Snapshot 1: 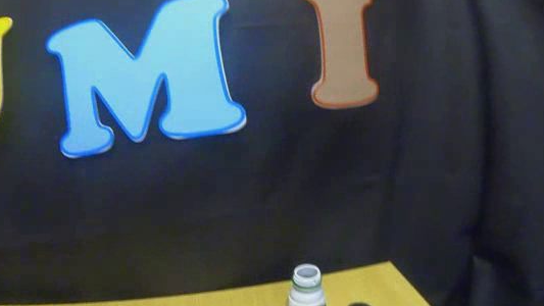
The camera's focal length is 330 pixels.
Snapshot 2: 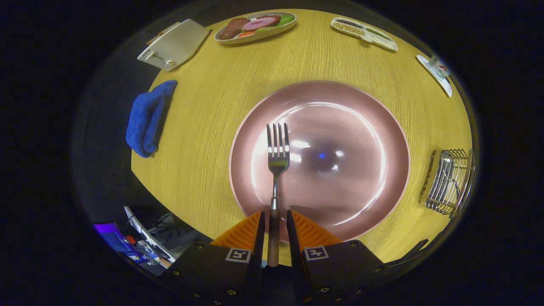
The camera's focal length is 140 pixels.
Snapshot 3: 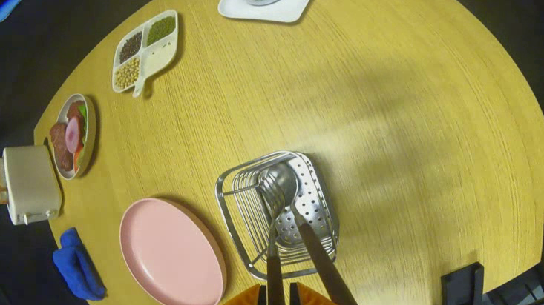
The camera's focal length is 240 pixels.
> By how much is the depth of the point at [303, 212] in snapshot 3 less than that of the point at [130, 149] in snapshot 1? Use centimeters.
27.0
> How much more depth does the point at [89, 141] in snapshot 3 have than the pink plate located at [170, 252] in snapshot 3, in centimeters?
5.3
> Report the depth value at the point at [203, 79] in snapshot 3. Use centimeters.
31.0
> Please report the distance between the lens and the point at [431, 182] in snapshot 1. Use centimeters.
66.8
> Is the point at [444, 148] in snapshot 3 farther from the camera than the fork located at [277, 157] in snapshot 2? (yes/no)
yes
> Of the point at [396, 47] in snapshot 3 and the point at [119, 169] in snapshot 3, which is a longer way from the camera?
point at [119, 169] in snapshot 3
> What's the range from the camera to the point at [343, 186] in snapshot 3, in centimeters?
24.2
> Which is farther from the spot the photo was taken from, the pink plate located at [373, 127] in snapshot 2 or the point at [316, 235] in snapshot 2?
pink plate located at [373, 127] in snapshot 2
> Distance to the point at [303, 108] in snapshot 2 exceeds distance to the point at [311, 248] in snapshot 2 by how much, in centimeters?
7.8
